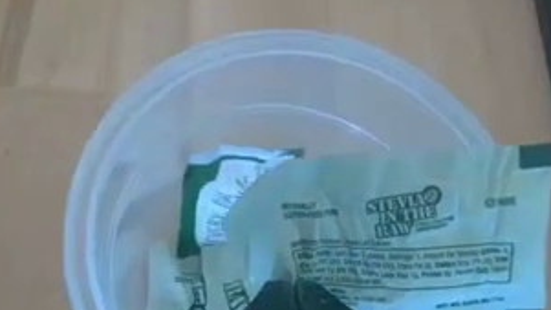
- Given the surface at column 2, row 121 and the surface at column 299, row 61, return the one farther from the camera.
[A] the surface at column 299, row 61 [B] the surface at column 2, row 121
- B
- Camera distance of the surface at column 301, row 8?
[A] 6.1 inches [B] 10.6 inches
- B
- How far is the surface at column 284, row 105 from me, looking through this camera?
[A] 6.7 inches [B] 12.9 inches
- A
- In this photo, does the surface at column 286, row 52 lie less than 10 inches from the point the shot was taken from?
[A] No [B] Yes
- B
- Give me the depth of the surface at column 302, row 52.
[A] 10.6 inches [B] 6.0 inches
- B
